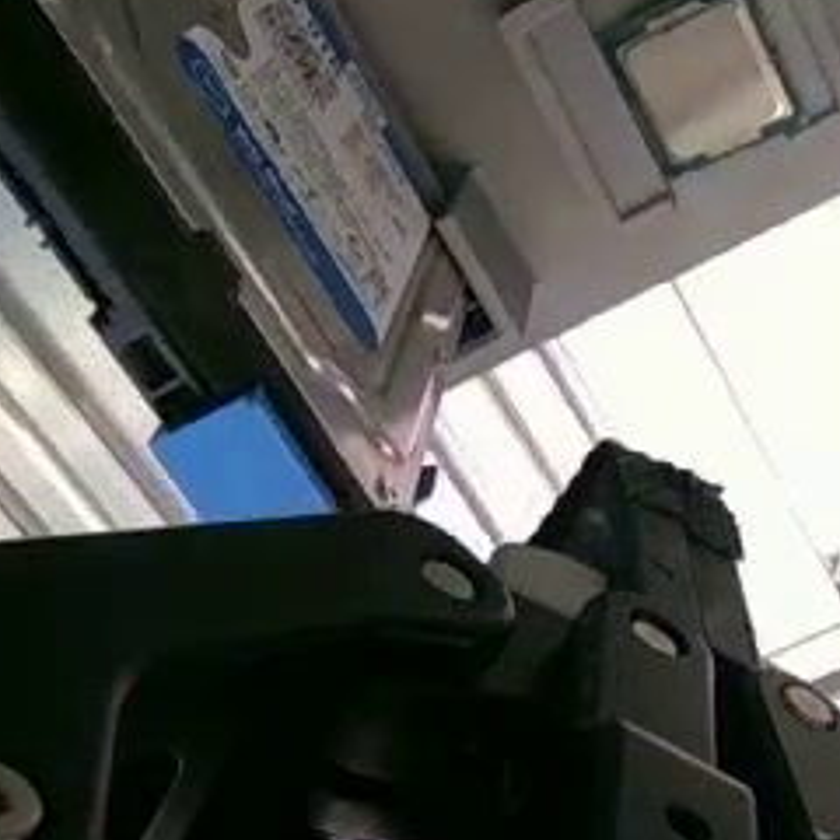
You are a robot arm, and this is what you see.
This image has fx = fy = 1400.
Dragging the mouse pointer from the small square silver processor chip at [705, 75] to the blue strip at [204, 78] in this image, which way would it move, right or left? left
Is the blue strip's pixel column index in the image higher than the small square silver processor chip at [705, 75]'s? no
